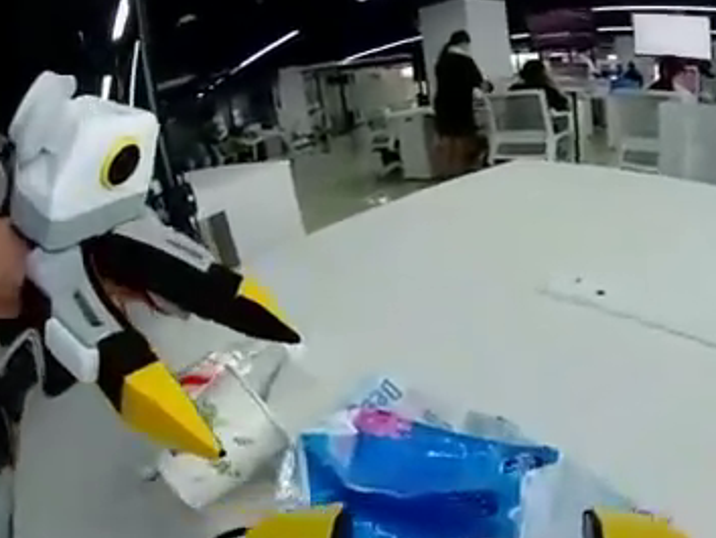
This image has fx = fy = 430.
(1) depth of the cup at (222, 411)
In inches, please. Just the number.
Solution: 9.7
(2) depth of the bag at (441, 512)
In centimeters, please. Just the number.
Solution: 17.3
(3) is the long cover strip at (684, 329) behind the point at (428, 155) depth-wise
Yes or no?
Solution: No
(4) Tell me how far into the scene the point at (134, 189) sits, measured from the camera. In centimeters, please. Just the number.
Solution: 21.2
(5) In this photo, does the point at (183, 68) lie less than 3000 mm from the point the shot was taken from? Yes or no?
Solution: No
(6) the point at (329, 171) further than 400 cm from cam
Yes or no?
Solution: Yes
